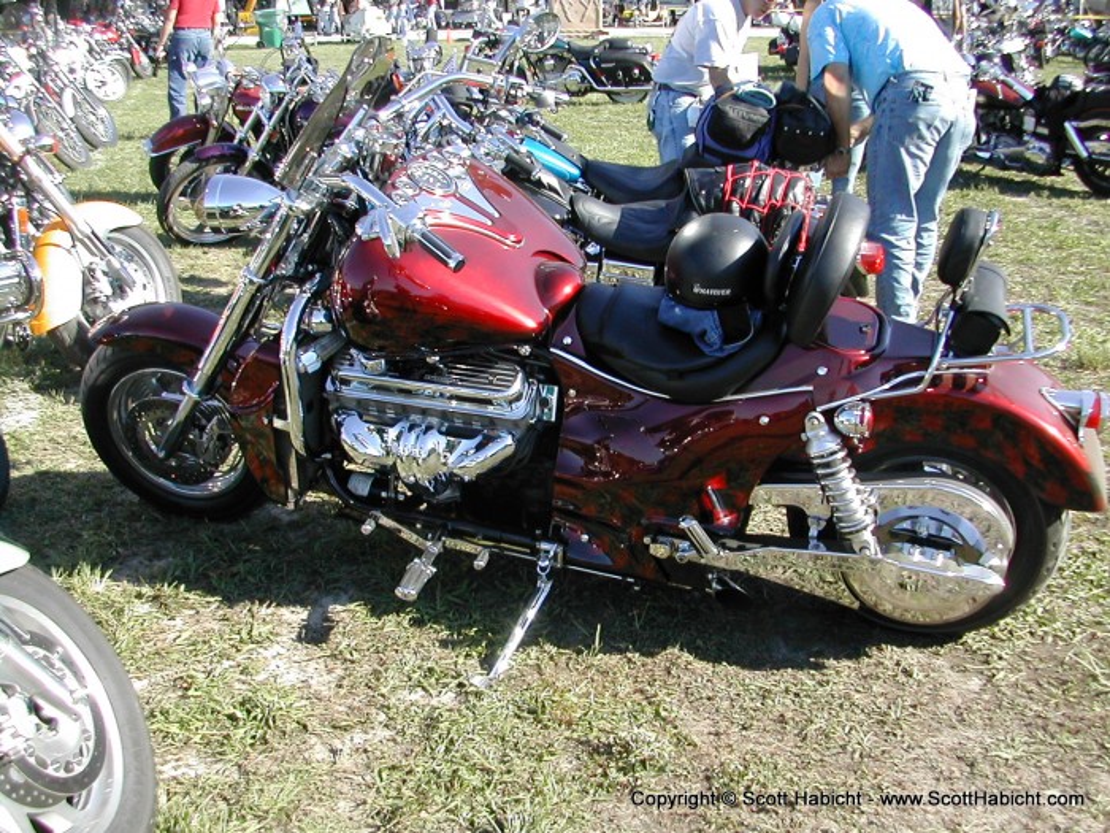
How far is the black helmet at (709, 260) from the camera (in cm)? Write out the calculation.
Edges: (665, 259), (767, 259)
Actual span ≈ 26.3 cm
Span in the image = 767 − 665 = 102 px
Focal length ≈ 960 px
Distance = focal length × actual span ÷ span in the image = 960 × 26.3 ÷ 102 = 247.5 cm
